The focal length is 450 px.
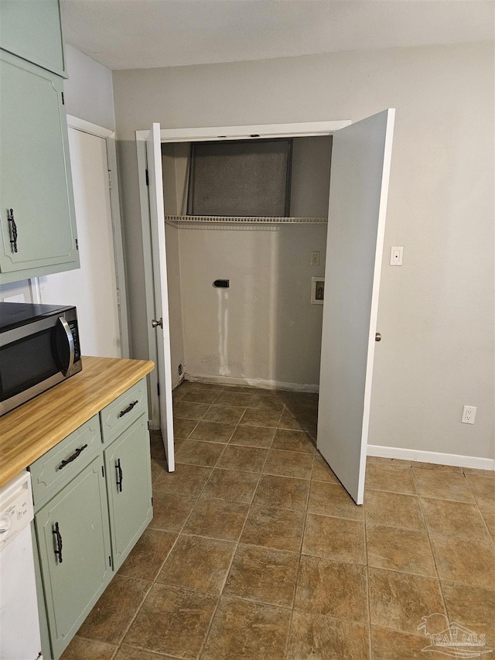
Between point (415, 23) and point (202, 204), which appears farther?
point (202, 204)

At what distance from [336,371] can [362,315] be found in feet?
1.68

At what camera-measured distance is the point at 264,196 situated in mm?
3850

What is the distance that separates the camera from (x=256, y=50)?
8.68 feet

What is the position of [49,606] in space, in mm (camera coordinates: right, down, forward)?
(-668, 933, 1521)

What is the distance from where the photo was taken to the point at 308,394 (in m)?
4.24

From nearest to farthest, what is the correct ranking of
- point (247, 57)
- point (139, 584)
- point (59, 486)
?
point (59, 486), point (139, 584), point (247, 57)

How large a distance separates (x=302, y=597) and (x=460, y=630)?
0.64m

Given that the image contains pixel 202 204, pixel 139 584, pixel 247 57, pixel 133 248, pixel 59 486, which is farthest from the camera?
pixel 202 204

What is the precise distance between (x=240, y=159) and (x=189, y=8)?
5.66 ft

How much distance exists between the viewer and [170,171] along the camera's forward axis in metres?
4.00

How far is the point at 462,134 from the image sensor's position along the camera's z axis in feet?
8.55

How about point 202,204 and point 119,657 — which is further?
point 202,204

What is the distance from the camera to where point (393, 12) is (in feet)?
7.11

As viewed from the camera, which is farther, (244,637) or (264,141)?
(264,141)

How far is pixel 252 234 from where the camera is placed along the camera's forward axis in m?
4.07

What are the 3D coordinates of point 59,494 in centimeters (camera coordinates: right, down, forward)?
(-65, 56, 155)

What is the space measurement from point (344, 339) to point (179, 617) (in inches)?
66.0

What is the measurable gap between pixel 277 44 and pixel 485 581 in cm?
297

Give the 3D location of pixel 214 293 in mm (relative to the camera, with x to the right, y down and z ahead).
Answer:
(-315, -348, 4312)

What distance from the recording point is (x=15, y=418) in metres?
1.60

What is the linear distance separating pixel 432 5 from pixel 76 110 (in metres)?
1.97

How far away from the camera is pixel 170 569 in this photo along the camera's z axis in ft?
6.98
